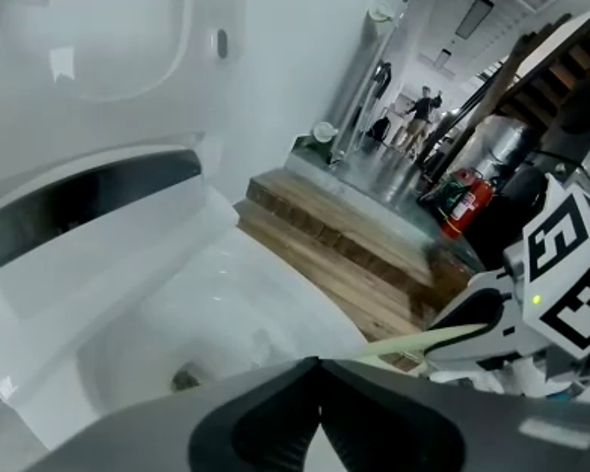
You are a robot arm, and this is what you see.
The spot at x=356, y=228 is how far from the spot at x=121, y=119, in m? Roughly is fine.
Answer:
1.04 m.
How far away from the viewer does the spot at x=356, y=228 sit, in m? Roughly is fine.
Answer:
1.10 m.
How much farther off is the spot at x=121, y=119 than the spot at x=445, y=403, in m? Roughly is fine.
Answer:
0.13 m.
